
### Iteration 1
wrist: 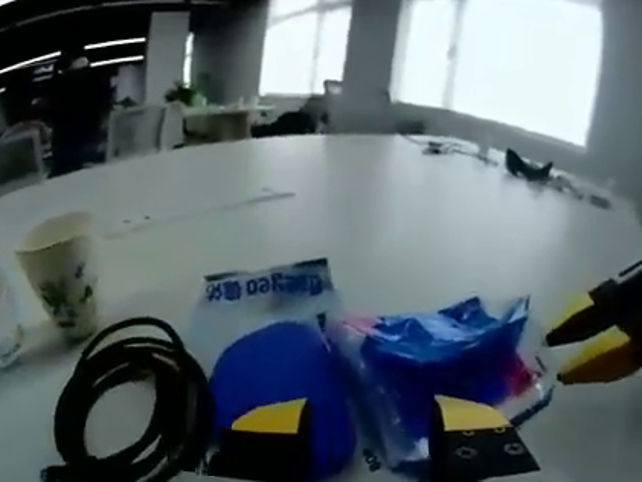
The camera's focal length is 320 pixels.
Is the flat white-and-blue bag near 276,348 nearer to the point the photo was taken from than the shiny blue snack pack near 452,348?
No
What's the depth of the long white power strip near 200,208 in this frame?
440 millimetres
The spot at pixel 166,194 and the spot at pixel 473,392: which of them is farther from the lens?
The spot at pixel 166,194

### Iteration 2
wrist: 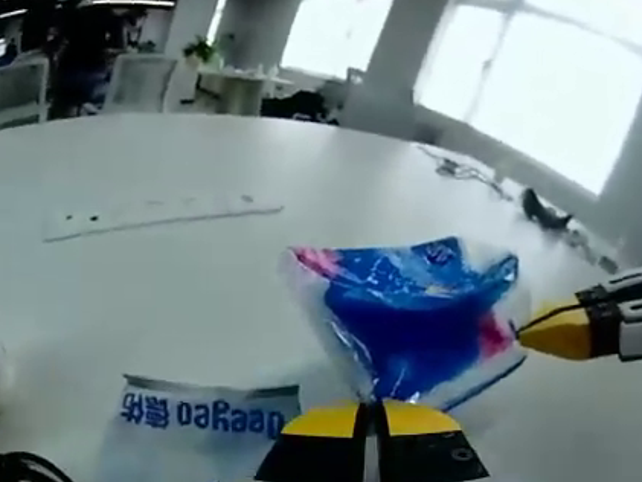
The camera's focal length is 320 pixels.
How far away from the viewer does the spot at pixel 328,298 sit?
139 millimetres
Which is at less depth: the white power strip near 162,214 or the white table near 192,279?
The white table
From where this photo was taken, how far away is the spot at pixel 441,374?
140 millimetres
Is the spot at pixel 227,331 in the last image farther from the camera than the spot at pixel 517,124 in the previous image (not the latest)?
No
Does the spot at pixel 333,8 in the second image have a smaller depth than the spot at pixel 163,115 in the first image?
No
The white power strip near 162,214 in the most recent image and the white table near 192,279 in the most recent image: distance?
118 millimetres
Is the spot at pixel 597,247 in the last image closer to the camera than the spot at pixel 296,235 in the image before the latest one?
No
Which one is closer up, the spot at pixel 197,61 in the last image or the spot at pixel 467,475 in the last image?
The spot at pixel 467,475 in the last image
